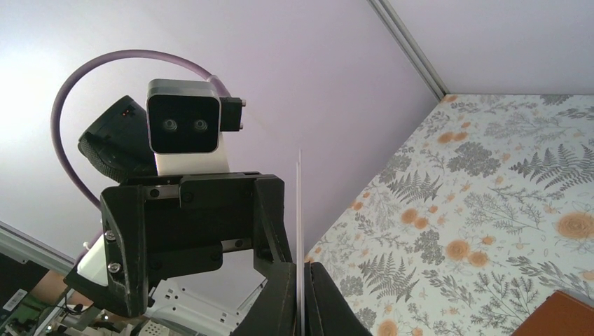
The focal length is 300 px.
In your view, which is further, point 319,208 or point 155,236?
point 319,208

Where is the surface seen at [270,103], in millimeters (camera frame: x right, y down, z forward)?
(-73, -172, 778)

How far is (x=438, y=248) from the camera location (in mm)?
575

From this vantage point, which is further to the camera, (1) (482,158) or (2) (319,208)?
(2) (319,208)

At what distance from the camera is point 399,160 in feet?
2.744

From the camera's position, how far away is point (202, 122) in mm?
188

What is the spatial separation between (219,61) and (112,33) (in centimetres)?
22.8

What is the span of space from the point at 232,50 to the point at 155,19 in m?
0.176

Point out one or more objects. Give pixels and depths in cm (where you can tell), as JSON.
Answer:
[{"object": "holder", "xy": [564, 315], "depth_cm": 37.0}, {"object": "card", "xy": [300, 210]}]

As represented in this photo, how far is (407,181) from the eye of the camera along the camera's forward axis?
29.88 inches

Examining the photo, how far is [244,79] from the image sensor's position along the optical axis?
2.445 feet

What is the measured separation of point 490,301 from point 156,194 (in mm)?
501

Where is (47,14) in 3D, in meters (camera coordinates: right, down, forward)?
(-0.504, -0.315, 0.601)

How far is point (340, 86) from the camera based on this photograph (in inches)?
32.42

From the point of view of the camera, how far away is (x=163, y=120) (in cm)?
17.8

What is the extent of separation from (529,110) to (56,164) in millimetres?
1045

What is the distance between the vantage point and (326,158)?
0.867 meters

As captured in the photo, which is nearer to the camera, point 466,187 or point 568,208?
point 568,208
